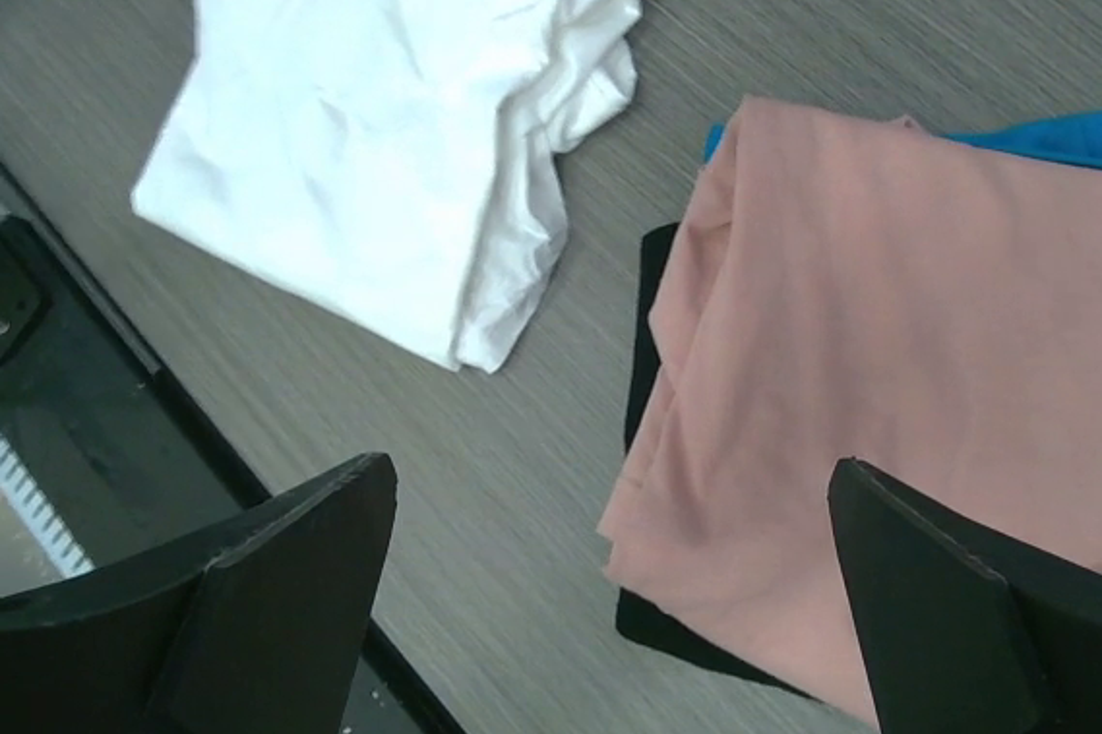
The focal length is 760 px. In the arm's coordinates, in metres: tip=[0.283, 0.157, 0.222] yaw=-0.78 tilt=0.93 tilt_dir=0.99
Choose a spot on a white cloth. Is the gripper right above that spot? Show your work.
White cloth: at (394, 72)
Spot straight below the gripper: (713, 439)
Offset right in the image ≈ -0.164 m
Offset up in the image ≈ 0.177 m
Image right, in the arm's axes = (cos(yaw), sin(yaw)) = (cos(-0.78), sin(-0.78)) = (0.711, -0.703)
Image up, in the arm's axes = (-sin(yaw), cos(yaw)) = (0.703, 0.711)
Move = offset right × image right + offset up × image up = -0.164 × (0.711, -0.703) + 0.177 × (0.703, 0.711) = (0.008, 0.241) m
Target = tip + move = (0.283, 0.157) + (0.008, 0.241) = (0.291, 0.398) m
Distance to move = √(0.008² + 0.241²) = 0.241 m
Lined up (within 0.02 m)? 0.241 ≥ 0.02, so no
